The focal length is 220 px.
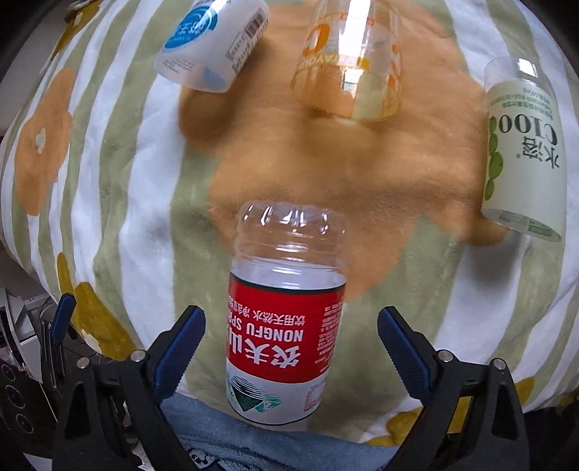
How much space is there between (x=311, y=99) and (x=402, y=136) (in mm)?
63

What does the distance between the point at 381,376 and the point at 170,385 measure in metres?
0.139

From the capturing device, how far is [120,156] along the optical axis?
0.164 meters

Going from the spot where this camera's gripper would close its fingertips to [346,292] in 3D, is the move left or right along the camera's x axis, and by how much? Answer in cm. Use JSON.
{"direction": "right", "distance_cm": 3.5}

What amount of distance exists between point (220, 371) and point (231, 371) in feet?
0.284

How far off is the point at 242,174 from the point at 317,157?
0.051 m

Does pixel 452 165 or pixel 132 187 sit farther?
pixel 132 187

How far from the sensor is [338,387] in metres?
0.145

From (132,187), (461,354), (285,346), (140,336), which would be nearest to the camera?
(285,346)

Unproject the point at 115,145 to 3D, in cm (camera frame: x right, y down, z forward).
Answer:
(-18.7, -11.0, 16.5)

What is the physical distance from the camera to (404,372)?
73 millimetres

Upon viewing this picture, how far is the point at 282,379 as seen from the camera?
9.3cm

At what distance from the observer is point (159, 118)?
0.149m

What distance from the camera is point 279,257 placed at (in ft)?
0.307

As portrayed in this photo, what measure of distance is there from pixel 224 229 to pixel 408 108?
0.151m

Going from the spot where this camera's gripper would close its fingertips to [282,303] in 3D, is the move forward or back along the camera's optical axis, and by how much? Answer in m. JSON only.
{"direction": "back", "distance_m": 0.040}

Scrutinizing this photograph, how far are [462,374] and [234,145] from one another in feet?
0.576

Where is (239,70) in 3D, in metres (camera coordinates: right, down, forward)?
(-0.035, -0.124, 0.116)

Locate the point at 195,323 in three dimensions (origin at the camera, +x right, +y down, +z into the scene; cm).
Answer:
(-4.5, 3.6, 9.7)

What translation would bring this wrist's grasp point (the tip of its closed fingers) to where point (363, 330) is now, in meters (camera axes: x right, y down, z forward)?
(0.049, 0.019, 0.010)

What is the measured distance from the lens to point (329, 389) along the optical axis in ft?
0.486

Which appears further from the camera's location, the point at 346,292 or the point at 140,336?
the point at 140,336

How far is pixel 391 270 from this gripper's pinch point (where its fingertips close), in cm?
6.6

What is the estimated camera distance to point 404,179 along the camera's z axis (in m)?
0.117

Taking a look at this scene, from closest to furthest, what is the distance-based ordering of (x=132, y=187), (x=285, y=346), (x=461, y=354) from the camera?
(x=285, y=346)
(x=461, y=354)
(x=132, y=187)

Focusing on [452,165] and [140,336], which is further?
[140,336]

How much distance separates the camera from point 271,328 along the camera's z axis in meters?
0.090
